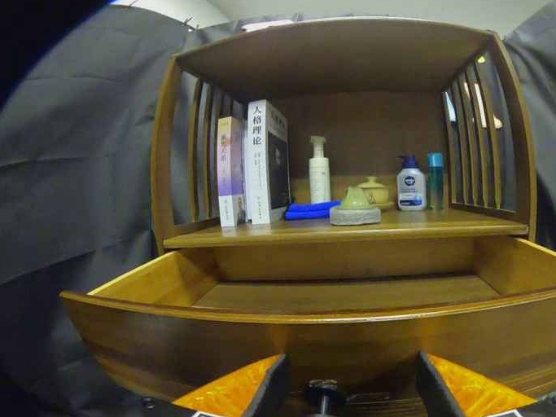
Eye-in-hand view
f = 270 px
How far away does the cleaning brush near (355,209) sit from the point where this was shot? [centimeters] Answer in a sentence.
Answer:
From where the picture was taken, the cleaning brush near (355,209) is about 35.2 cm away.
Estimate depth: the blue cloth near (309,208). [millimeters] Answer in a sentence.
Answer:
From the viewpoint of this photo, the blue cloth near (309,208) is 507 mm away.
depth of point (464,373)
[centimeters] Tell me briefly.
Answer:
Point (464,373) lies at roughly 7.6 cm from the camera.
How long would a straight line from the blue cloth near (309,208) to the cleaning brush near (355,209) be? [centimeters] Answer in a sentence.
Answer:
The distance separating the blue cloth near (309,208) and the cleaning brush near (355,209) is roughly 16.1 cm.
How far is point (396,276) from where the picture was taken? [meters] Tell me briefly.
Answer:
From the lens, point (396,276) is about 0.407 m away.
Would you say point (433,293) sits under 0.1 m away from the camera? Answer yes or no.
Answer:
no
